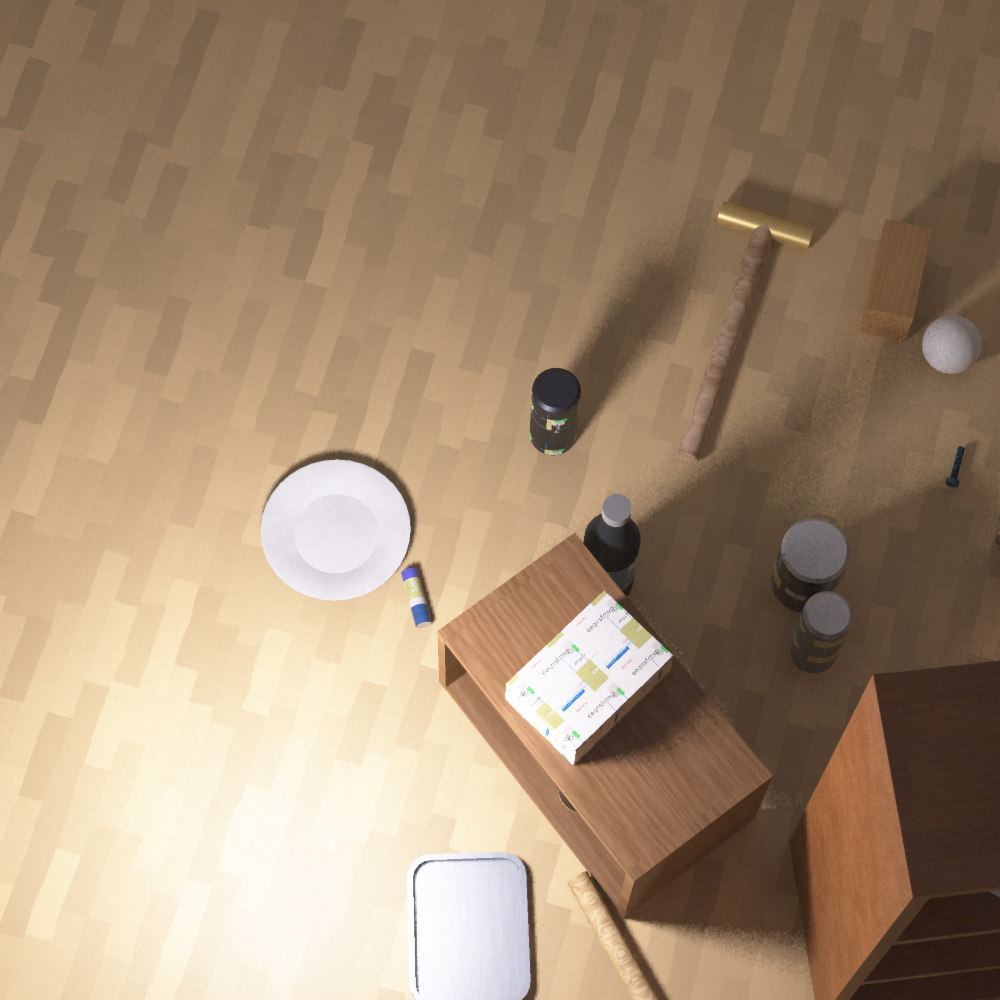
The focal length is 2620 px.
the bolt at <955, 470> / the tray at <468, 927> distance: 2.5 ft
the bolt at <955, 470> distance from lens: 9.7 ft
direct distance the bottle at <615, 541>–point <748, 298>: 1.4 ft
